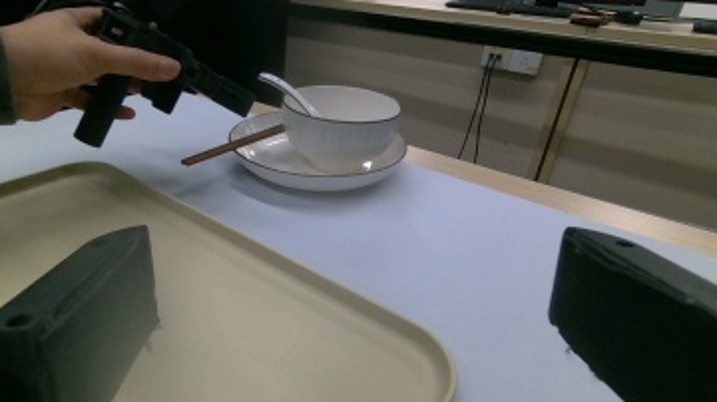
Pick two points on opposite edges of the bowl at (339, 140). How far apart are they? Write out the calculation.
Physical size ≈ 10.1 cm
Edges: (285, 129), (397, 129)
Size in pixels = 397 - 285 = 112 px
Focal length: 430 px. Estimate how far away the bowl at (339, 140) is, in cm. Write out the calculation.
Distance = focal length * physical size / size in pixels = 430 * 10.1 / 112 = 38.8 cm
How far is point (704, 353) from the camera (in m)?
0.061
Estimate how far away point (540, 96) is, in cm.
136.2
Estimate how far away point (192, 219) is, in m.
0.336
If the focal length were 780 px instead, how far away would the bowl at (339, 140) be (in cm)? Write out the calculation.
Distance = focal length * physical size / size in pixels = 780 * 10.1 / 112 = 70.3 cm
